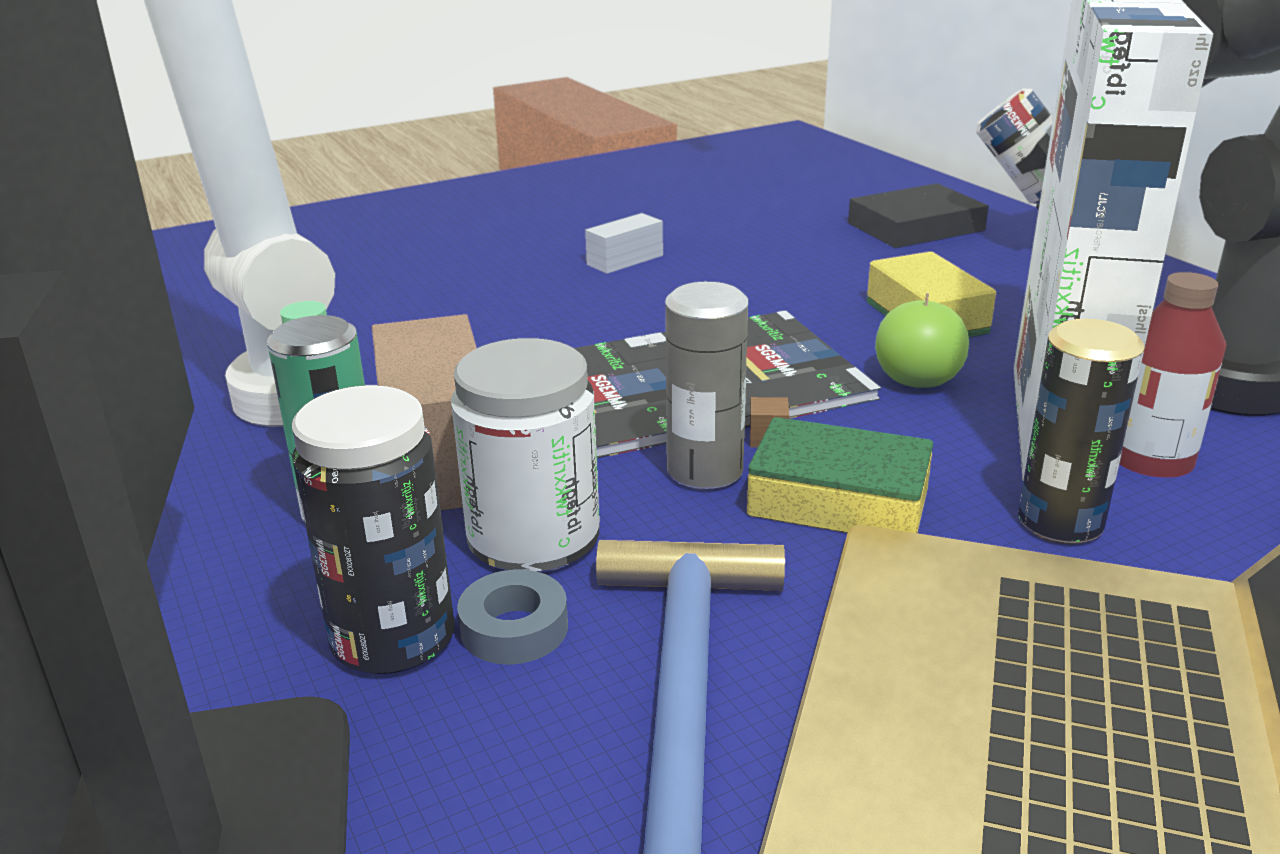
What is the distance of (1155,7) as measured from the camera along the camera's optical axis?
0.673m

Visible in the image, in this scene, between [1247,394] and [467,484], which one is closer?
[467,484]

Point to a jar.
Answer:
(526, 454)

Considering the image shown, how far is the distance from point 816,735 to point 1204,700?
198mm

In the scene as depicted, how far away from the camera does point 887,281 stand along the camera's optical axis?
1005mm

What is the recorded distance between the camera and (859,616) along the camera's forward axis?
637 millimetres

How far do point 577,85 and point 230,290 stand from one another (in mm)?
3685

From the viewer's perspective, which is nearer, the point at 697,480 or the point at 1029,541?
the point at 1029,541

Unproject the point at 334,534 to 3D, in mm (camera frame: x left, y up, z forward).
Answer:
(153, -54, 571)

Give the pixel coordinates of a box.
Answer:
(1109, 174)

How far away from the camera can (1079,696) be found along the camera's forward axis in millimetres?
577

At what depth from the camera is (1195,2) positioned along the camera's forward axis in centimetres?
89.8

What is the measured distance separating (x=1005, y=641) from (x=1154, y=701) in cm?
7.8

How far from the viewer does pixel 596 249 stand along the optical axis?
1124 mm

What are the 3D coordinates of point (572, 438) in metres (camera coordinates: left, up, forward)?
(0.039, -0.007, 0.658)

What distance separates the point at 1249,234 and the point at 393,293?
0.724 meters

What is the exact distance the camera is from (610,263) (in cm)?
112.2

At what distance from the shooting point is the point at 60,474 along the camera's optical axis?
0.362m

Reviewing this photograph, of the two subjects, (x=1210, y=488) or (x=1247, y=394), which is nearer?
(x=1210, y=488)
